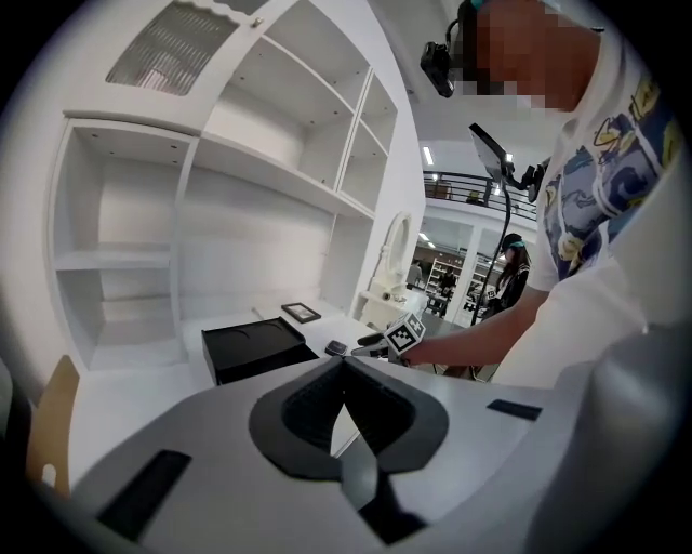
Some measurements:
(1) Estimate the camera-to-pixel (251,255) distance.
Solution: ~583 mm
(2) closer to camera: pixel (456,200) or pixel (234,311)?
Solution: Pixel (234,311)
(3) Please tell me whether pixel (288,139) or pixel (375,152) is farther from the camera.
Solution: Pixel (375,152)
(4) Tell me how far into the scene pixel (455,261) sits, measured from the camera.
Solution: ~4259 mm
